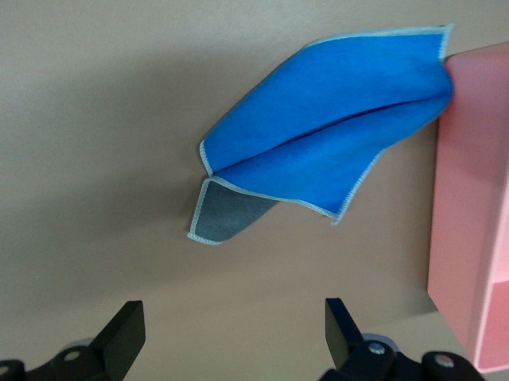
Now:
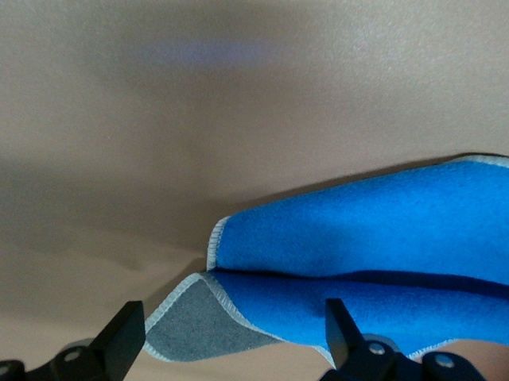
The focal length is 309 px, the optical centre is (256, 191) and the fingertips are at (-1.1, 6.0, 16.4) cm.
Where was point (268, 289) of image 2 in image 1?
[247, 169]
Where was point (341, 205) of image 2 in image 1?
[253, 101]
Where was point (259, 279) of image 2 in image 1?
[238, 166]
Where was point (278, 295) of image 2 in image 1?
[254, 169]
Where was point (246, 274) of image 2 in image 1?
[231, 167]
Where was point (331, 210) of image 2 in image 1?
[250, 107]
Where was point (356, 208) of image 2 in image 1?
[261, 98]
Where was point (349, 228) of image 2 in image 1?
[265, 112]
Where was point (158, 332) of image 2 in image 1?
[201, 226]
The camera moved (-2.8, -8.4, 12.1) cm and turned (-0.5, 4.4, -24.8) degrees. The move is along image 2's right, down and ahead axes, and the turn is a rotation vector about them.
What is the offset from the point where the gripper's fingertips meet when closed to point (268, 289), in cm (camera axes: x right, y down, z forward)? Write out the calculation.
Match in image 1: (247, 169)
Lens distortion: small
Corrected for the turn = (247, 169) rotated by (0.5, -4.4, 24.8) degrees = (235, 159)
Disparity in y = 159 - 289 = -130 px
Pixels from centre = 159 - 191 = -32 px
Depth = (focal length * move down - pixels from centre * move ahead) / disparity = (309 * (-8.4) - (-32) * 12.1) / (-130) = (-2595.6 - (-387.2)) / (-130) = -2208.4 / (-130) = 17.0 cm
Right of the camera = (x - centre x) * depth / focal length = (268 - 256) * 17.0 / 309 = 0.7 cm
Down from the camera = (y - centre y) * depth / focal length = (289 - 191) * 17.0 / 309 = 5.4 cm
Offset = (right, down, depth) - fingertips = (0.7, 5.4, 17.0) - (-1.1, 6.0, 16.4) = (1.8, -0.6, 0.6) cm
If I closed now, would that point be between the fingertips? maybe
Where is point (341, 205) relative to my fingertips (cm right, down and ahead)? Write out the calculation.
Match in image 1: (253, 101)
Lens distortion: small
Corrected for the turn = (253, 101) rotated by (0.5, -4.4, 24.8) degrees = (269, 100)
Disparity in y = 100 - 205 = -105 px
Pixels from centre = 100 - 191 = -91 px
Depth = (focal length * move down - pixels from centre * move ahead) / disparity = (309 * (-8.4) - (-91) * 12.1) / (-105) = (-2595.6 - (-1101.1)) / (-105) = -1494.5 / (-105) = 14.2 cm
Right of the camera = (x - centre x) * depth / focal length = (341 - 256) * 14.2 / 309 = 3.9 cm
Down from the camera = (y - centre y) * depth / focal length = (205 - 191) * 14.2 / 309 = 0.6 cm
Offset = (right, down, depth) - fingertips = (3.9, 0.6, 14.2) - (-1.1, 6.0, 16.4) = (5.0, -5.4, -2.2) cm
If I closed now, would that point be between the fingertips? no
